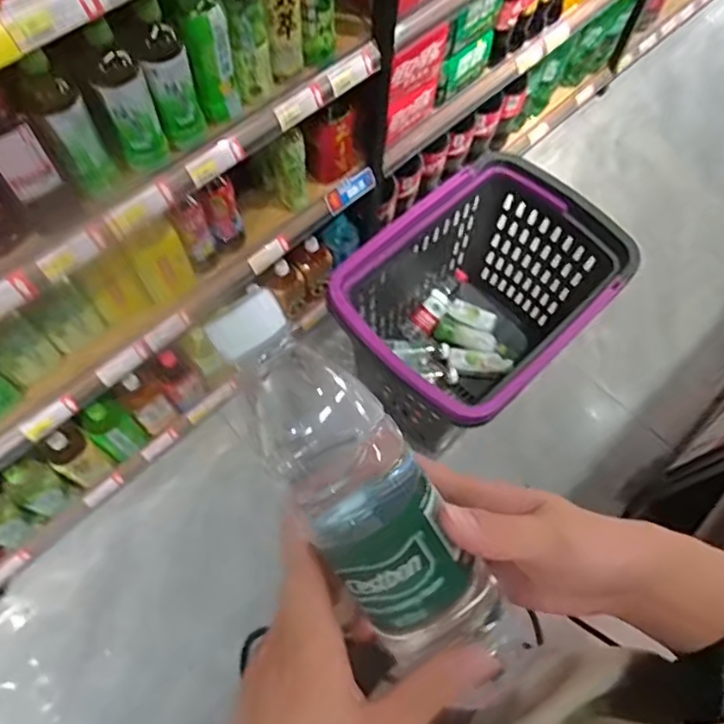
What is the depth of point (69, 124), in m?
0.702
